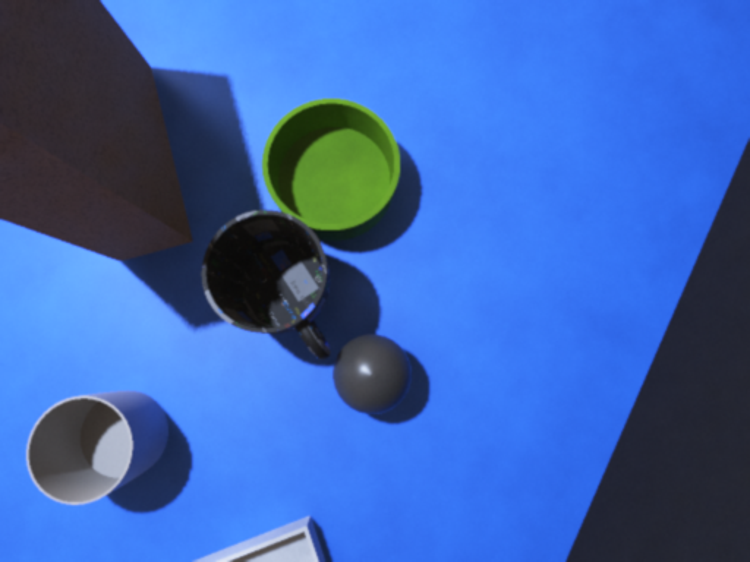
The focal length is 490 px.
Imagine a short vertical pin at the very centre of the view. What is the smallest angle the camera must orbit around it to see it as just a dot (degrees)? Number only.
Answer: 8
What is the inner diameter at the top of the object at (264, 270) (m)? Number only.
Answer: 0.073
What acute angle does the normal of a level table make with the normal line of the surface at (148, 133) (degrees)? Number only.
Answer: 90
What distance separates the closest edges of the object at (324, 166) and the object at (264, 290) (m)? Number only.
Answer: 0.005
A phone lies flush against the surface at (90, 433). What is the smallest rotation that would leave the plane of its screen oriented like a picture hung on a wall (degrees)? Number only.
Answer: 90
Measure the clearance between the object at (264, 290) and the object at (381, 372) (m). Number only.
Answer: 0.006
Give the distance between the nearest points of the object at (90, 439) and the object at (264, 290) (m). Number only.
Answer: 0.091
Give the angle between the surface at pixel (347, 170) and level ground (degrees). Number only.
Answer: 0
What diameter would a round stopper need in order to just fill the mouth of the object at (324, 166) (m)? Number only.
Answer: 0.093
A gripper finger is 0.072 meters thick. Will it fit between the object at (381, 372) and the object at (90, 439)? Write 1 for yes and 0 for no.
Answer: 1
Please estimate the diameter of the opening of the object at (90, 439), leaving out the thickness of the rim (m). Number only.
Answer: 0.064
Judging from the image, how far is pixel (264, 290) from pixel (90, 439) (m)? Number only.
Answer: 0.169
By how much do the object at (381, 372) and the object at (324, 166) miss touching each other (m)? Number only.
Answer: 0.077
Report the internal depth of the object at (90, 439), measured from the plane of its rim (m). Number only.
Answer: 0.054
